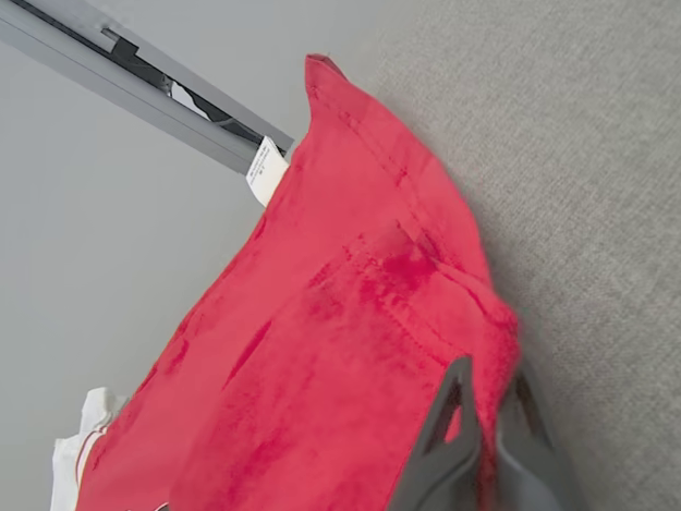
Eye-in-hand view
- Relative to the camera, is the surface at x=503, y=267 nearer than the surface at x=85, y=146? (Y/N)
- Y
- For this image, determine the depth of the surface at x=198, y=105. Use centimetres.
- about 67.8 cm
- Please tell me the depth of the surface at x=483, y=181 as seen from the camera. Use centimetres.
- about 16.2 cm
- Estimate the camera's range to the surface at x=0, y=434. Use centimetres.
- about 80.5 cm
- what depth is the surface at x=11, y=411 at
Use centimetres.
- about 79.3 cm
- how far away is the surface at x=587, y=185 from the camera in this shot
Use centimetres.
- about 12.7 cm
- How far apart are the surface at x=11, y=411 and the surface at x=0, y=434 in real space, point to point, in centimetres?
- about 4.2 cm
